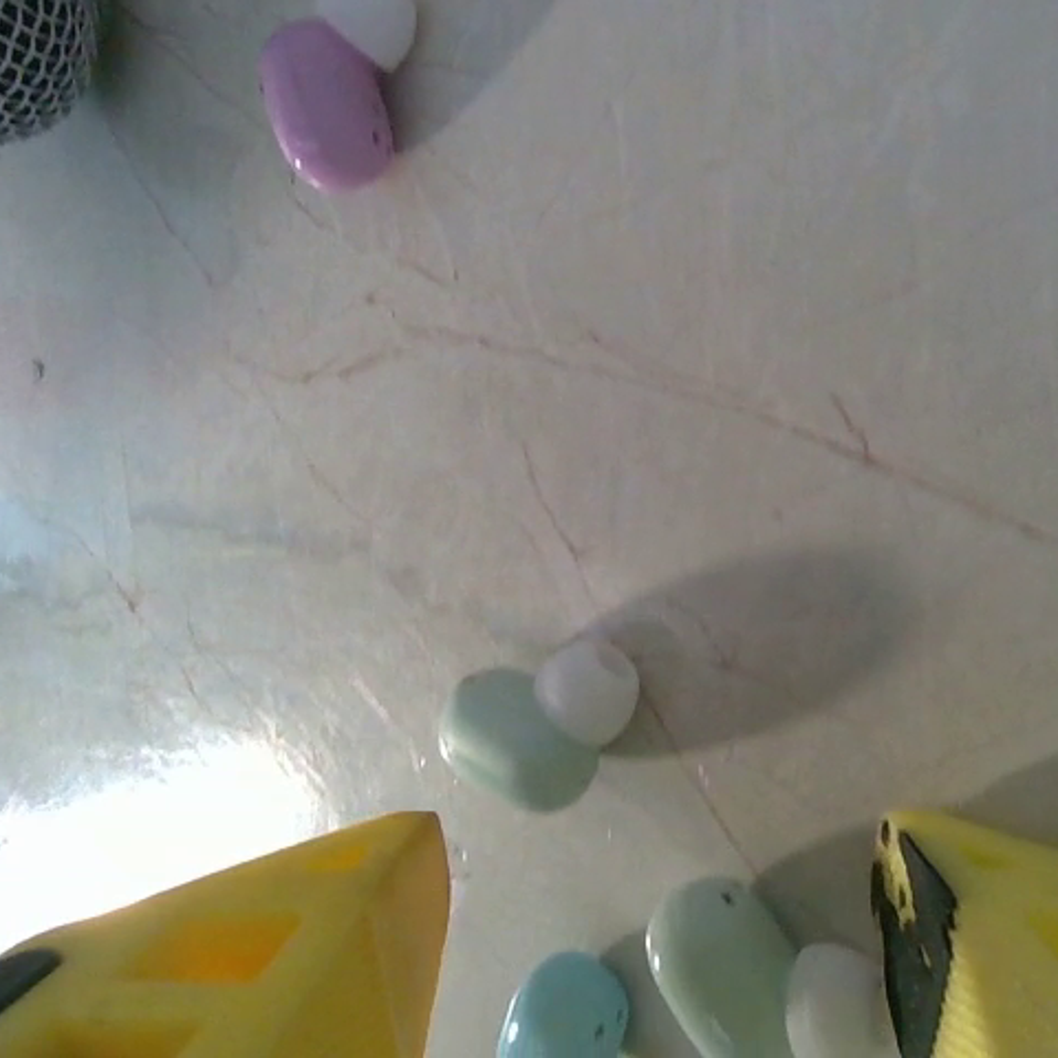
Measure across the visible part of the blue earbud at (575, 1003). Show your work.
Real size ≈ 1.5 cm
Edges: (510, 1003), (629, 1003)
Size in pixels = 629 − 510 = 119 px
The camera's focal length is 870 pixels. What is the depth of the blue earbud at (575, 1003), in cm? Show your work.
Distance = focal length × real size / size in pixels = 870 × 1.5 / 119 = 11.0 cm
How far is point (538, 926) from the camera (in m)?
0.122
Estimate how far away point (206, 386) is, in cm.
14.8
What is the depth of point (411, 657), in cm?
12.9
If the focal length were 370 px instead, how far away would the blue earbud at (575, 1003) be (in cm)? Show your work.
Distance = focal length × real size / size in pixels = 370 × 1.5 / 119 = 4.7 cm
